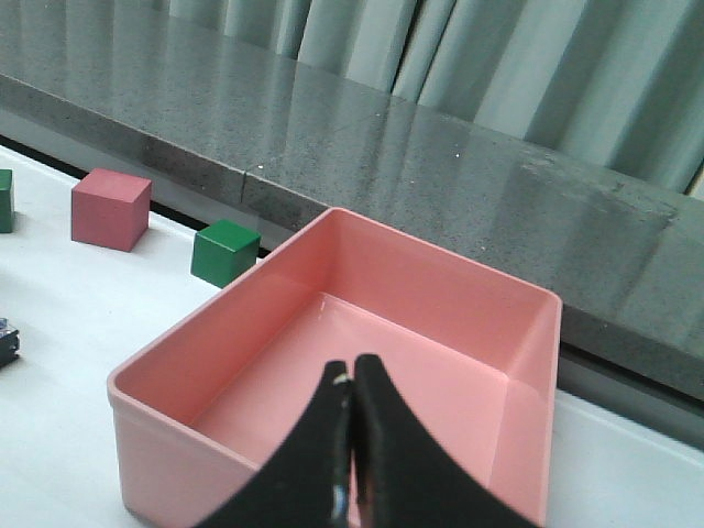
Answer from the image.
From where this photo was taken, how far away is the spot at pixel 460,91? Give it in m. 1.137 m from the camera.
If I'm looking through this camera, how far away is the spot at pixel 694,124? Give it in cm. Its depth is about 101.9 cm.
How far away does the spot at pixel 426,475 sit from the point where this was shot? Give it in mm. It's roughly 71 mm from the lens.
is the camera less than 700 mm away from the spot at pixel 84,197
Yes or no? yes
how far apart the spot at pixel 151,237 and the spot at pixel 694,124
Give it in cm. roughly 98.3 cm
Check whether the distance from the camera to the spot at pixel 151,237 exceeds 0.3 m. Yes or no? yes
